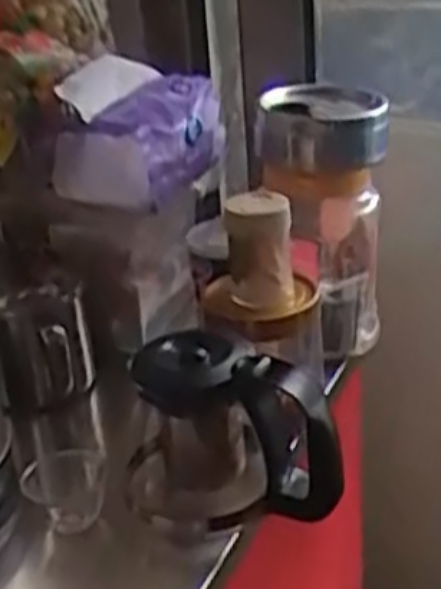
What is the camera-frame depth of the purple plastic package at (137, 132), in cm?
72.6
